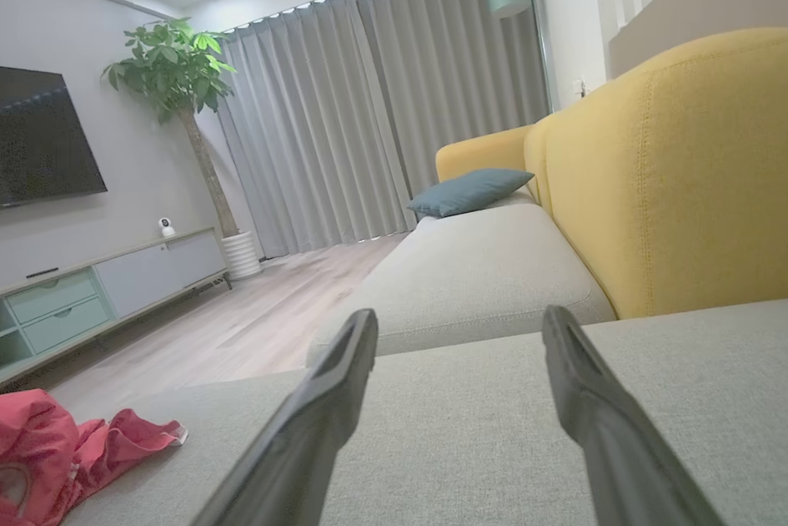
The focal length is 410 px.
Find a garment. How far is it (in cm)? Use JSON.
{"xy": [14, 464], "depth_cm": 33.8}
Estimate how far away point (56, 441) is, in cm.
36.3
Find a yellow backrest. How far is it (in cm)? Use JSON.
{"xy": [696, 165], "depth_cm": 52.0}
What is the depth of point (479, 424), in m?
0.340
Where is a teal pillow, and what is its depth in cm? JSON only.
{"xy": [466, 193], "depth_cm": 177.6}
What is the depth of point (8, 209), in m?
2.052
